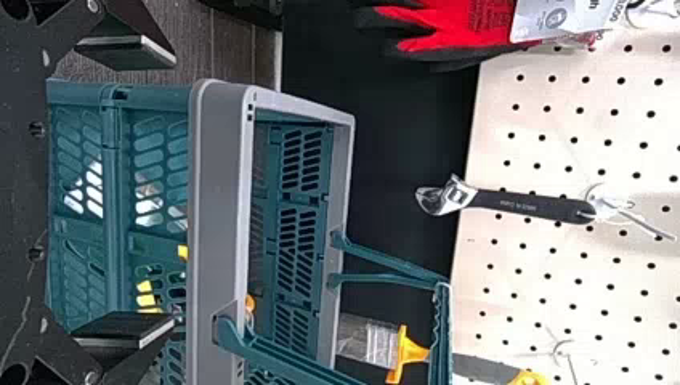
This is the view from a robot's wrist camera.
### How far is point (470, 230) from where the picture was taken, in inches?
I'd say 16.1 in.

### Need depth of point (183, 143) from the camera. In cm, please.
The depth is 18.6 cm.

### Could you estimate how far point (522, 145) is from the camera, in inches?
The camera is 14.8 in from point (522, 145).

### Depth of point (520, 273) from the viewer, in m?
Roughly 0.399 m.

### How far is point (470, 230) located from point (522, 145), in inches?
Approximately 4.4 in.

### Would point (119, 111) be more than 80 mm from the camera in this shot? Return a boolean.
True

